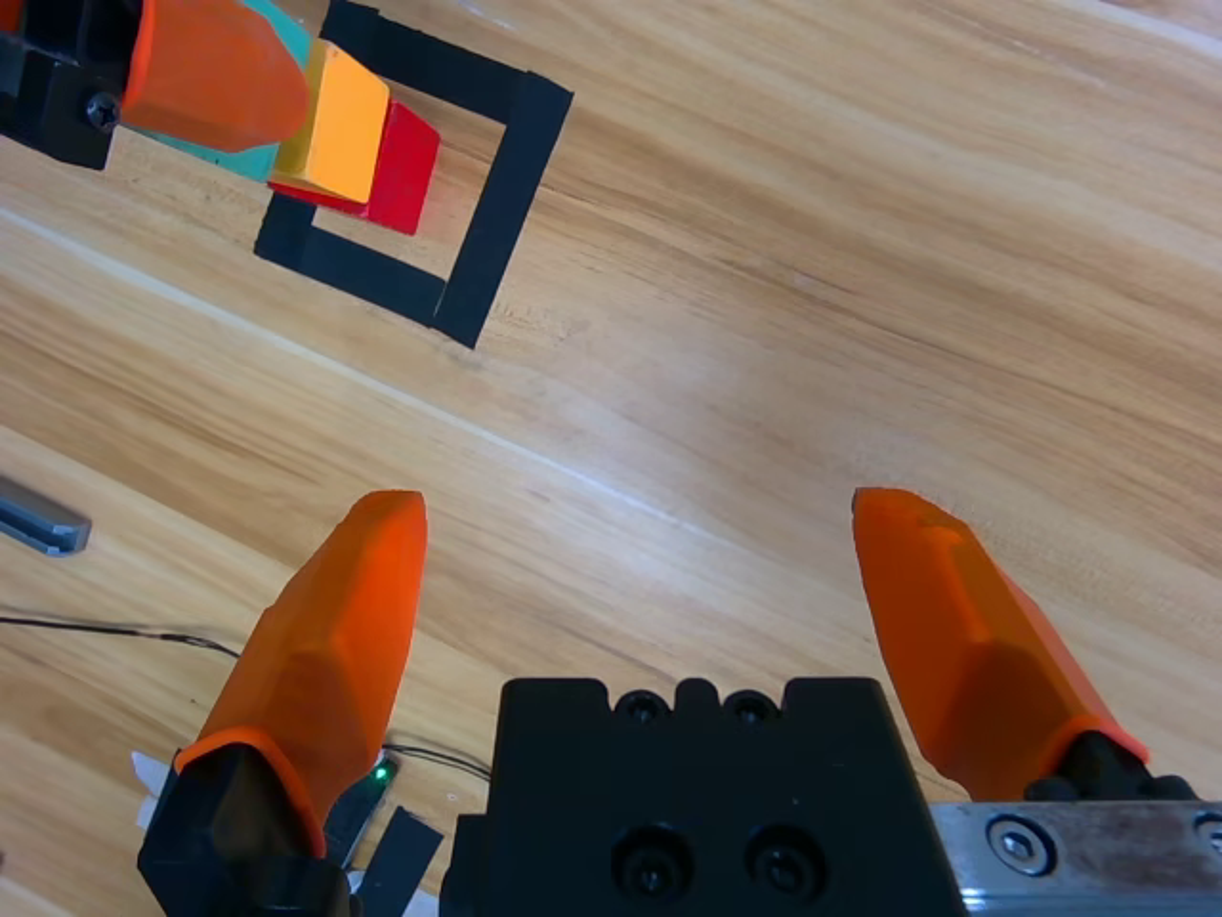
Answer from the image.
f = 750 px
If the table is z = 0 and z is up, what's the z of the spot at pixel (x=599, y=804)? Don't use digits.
Nine inches
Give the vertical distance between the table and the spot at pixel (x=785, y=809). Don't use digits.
Nine inches
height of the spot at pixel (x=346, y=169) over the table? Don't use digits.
Two inches
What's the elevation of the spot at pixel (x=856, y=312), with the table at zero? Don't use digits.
Zero inches
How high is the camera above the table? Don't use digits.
Eleven inches
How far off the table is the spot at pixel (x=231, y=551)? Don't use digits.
Zero inches
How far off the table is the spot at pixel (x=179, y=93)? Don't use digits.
Six inches
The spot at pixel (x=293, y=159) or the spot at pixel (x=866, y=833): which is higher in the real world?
The spot at pixel (x=866, y=833)
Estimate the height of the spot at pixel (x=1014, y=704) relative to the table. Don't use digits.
Seven inches
